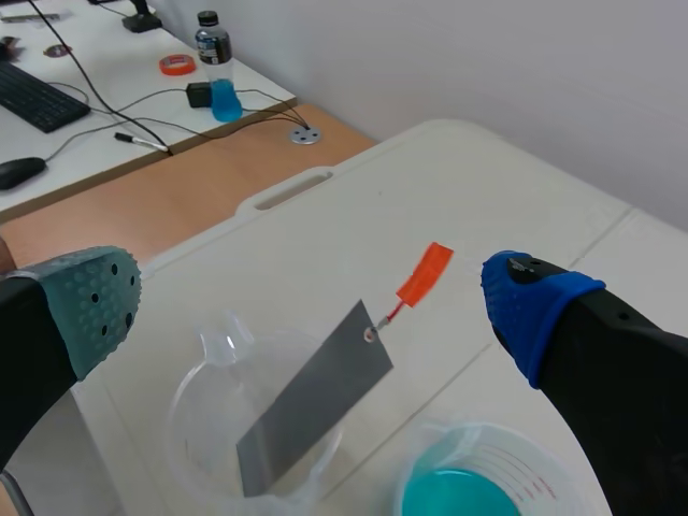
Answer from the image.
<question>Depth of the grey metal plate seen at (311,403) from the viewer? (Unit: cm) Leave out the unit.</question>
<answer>23.2</answer>
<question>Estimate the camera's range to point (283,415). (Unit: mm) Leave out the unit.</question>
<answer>251</answer>
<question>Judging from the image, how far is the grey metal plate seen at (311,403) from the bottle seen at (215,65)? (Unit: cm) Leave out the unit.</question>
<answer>84.2</answer>
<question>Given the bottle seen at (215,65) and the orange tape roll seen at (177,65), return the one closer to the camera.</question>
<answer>bottle</answer>
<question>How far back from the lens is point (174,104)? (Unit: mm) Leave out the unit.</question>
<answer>1001</answer>
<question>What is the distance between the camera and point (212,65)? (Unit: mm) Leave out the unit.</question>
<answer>872</answer>
